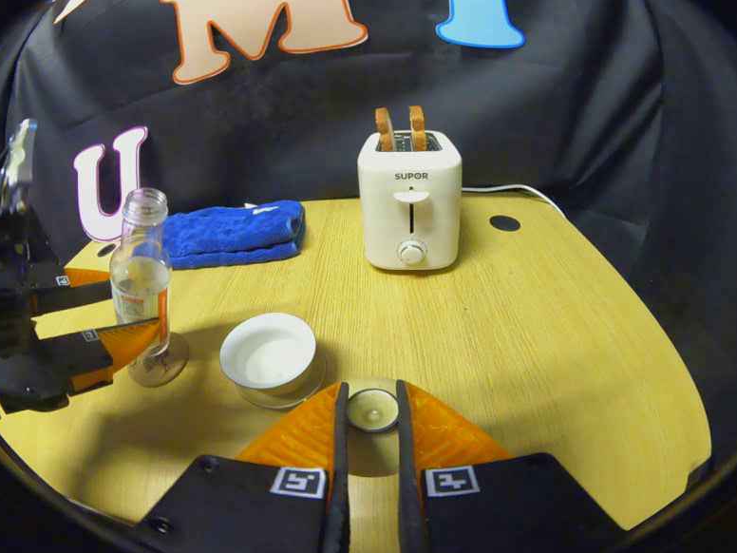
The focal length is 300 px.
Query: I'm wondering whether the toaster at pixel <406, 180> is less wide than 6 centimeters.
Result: nope
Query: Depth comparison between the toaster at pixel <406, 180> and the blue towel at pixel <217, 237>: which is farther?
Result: The blue towel is further away.
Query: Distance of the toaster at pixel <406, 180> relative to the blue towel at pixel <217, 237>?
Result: About 36 centimeters.
